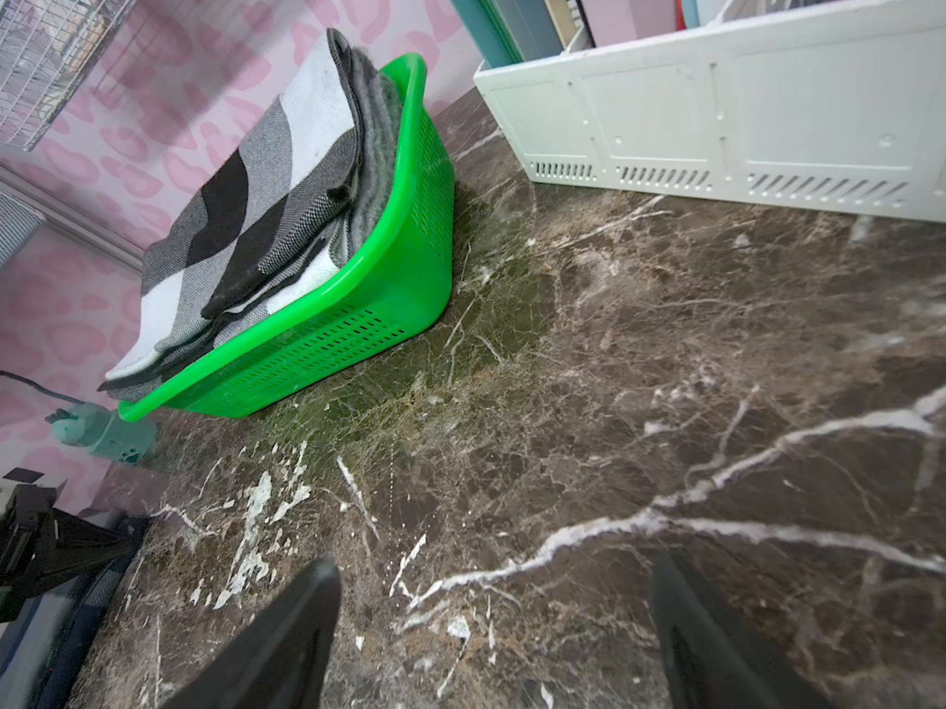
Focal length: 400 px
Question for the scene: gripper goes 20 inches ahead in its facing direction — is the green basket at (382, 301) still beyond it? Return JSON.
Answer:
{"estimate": false}
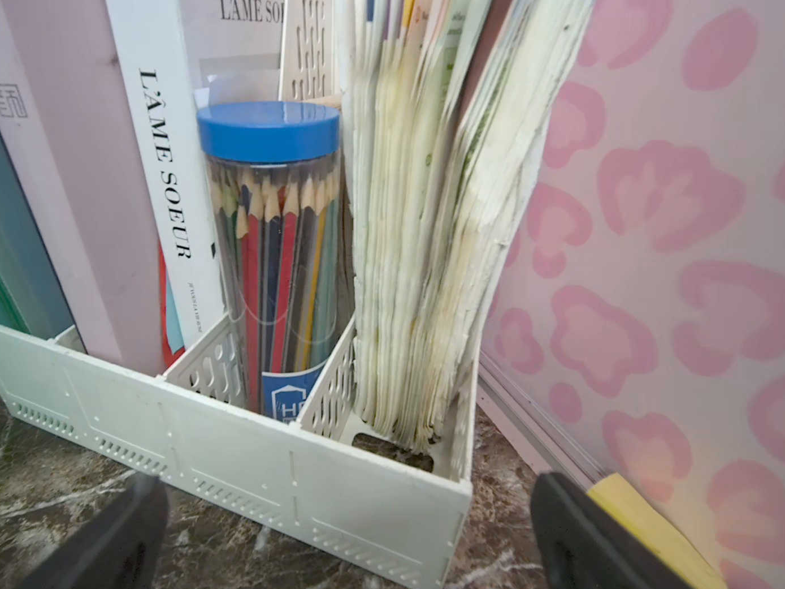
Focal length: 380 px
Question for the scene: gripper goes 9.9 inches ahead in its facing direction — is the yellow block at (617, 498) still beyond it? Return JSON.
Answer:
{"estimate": false}
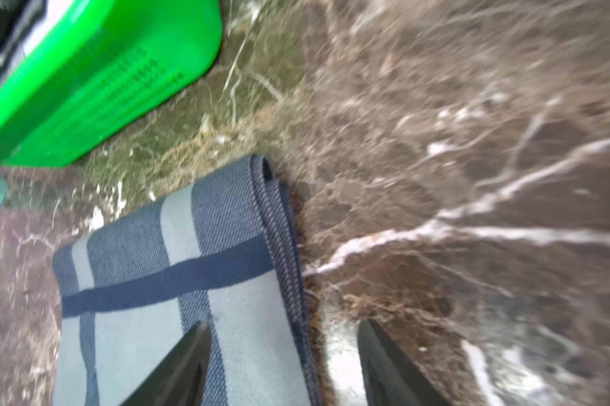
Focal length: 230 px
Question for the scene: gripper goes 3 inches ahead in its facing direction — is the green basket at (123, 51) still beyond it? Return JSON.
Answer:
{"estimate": true}
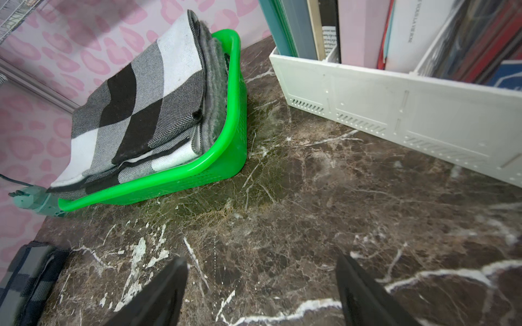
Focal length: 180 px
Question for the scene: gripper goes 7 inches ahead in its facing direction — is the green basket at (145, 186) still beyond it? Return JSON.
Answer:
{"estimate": false}
